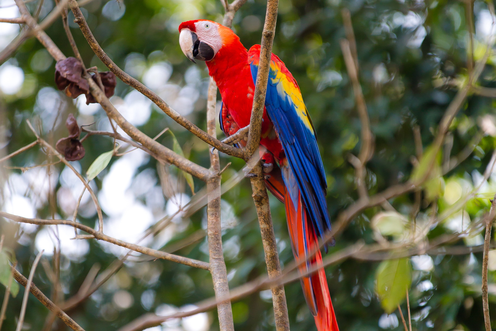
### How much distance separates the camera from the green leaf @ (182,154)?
114.3 centimetres

